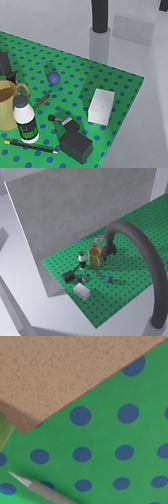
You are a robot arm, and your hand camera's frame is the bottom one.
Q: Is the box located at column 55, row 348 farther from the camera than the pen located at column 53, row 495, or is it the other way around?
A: Looks like the pen.
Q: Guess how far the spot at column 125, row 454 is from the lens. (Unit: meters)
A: Close to 0.161 m.
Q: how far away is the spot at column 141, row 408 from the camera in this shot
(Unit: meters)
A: It's roughly 0.143 m from the lens.
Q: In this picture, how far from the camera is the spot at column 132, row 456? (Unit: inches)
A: It's about 6.4 in away.
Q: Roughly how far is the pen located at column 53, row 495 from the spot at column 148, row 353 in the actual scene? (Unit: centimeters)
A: Somewhere around 13.8 cm.
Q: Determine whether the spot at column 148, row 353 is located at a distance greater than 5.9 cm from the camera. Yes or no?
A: yes
